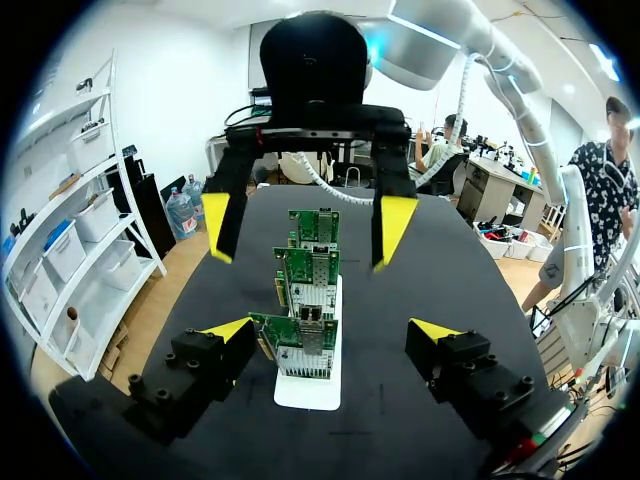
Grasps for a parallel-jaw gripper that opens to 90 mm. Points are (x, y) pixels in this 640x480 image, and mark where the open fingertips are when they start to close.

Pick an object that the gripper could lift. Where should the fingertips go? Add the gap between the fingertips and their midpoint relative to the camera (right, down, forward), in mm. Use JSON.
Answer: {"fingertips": [[244, 336], [344, 323]], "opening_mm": 81, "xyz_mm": [-28, 68, 152]}

